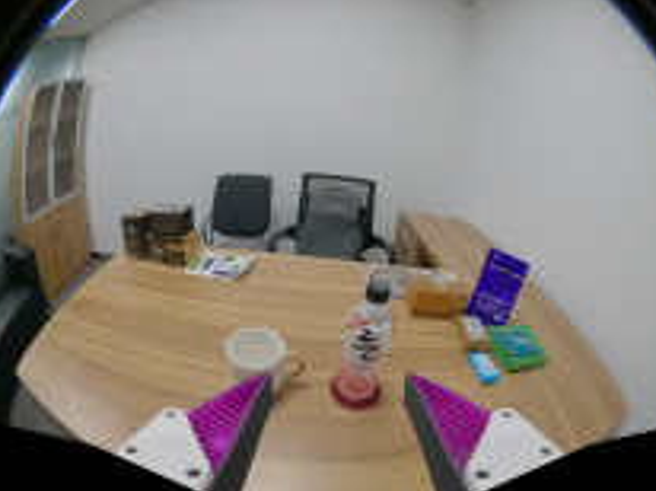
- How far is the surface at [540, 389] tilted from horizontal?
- 0 degrees
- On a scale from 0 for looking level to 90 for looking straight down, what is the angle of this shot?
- 23 degrees
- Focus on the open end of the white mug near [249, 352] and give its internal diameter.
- 83 millimeters
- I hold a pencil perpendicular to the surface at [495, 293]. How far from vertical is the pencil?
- 82 degrees
